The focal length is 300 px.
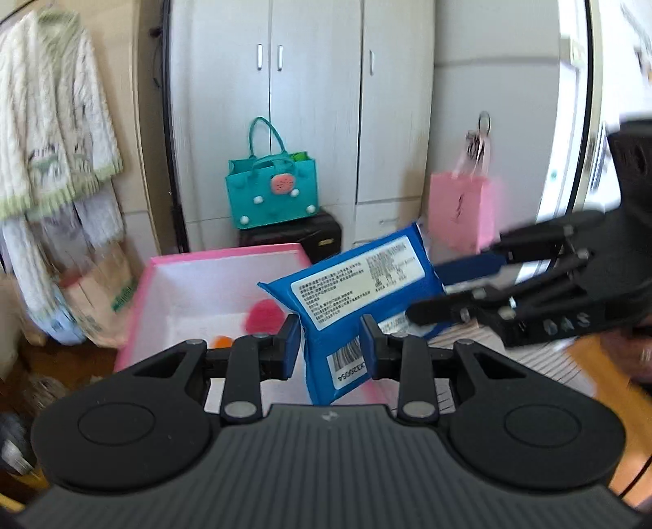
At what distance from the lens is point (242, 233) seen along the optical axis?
39.98 inches

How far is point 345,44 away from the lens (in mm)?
962

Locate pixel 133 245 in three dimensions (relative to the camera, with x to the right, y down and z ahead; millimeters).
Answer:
(-863, -25, 1153)

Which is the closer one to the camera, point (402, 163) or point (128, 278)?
point (128, 278)

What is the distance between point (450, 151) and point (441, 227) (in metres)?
0.334

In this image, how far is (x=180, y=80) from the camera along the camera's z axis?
0.844m

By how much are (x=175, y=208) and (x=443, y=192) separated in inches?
41.15

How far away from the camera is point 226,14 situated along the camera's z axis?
777 mm

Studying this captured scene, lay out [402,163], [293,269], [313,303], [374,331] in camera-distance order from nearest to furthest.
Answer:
[374,331], [313,303], [293,269], [402,163]

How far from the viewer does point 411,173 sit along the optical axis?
1.325 m

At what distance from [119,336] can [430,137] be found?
1571 millimetres

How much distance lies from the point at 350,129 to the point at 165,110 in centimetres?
71.5

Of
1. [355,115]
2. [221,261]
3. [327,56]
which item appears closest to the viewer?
[221,261]

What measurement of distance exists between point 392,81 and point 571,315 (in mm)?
1239

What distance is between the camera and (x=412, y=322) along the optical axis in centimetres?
17.3

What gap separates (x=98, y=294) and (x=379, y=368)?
3.695 ft

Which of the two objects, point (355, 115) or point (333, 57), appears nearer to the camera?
point (333, 57)

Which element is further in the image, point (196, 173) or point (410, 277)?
point (196, 173)

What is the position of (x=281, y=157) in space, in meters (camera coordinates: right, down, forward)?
(-0.149, -0.301, 0.944)

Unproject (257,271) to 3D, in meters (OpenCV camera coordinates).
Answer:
(-0.097, 0.029, 0.412)

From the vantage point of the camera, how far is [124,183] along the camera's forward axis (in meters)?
1.024

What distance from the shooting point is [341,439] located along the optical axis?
50 millimetres

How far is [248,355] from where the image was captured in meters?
0.090
